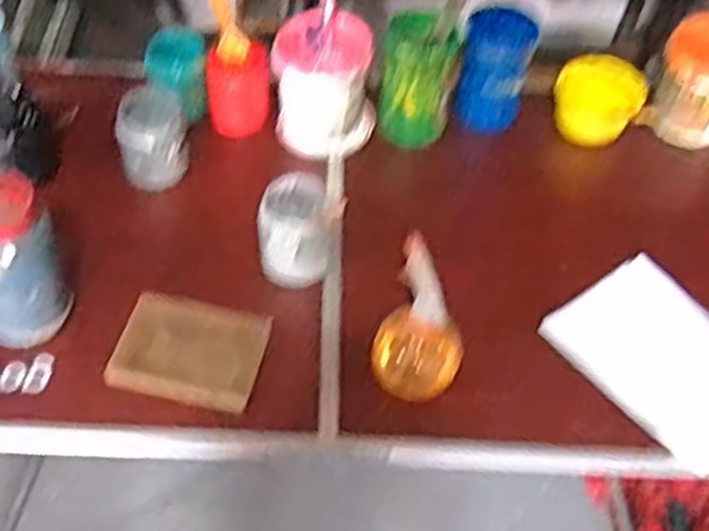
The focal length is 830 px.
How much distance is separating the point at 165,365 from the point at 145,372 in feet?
0.07

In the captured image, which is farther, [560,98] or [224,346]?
[560,98]

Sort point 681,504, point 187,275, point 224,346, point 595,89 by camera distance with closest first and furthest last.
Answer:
point 224,346 < point 187,275 < point 595,89 < point 681,504

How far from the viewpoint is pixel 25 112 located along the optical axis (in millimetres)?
1033

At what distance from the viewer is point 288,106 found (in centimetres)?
106.9

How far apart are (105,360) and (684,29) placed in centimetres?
84.2

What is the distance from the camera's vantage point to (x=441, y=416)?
1080mm

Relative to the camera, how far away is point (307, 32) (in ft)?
3.53

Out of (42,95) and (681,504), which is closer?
(42,95)

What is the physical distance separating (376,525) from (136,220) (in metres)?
0.80

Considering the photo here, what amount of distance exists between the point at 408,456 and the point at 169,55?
595 mm

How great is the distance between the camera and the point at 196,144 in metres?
1.11

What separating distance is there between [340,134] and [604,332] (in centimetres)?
40.8

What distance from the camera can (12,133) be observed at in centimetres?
99.7

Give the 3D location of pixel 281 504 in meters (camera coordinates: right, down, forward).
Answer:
(-0.135, 0.437, 1.537)

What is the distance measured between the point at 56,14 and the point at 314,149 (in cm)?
62.7

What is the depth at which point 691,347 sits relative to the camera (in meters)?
0.92

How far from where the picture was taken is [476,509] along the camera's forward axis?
155.3 centimetres

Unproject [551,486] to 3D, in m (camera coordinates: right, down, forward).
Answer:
(0.355, 0.399, 1.539)

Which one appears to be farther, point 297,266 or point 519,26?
point 519,26

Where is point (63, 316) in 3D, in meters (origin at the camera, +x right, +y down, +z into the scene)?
(-0.321, 0.056, 0.909)

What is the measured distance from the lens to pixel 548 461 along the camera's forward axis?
891 mm

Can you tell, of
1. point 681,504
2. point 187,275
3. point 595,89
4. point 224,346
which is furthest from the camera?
point 681,504
